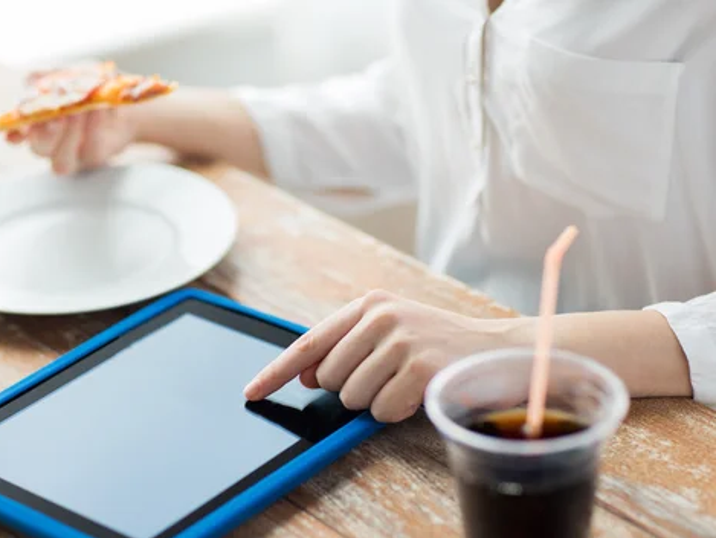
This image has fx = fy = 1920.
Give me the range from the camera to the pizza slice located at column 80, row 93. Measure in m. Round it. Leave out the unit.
1.5
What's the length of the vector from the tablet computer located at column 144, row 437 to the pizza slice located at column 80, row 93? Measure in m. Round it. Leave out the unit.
0.4
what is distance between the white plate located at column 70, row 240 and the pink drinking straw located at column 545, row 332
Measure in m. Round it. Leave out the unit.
0.5
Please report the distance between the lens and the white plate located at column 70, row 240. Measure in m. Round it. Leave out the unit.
1.5
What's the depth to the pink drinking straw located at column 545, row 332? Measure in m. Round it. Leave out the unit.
1.0
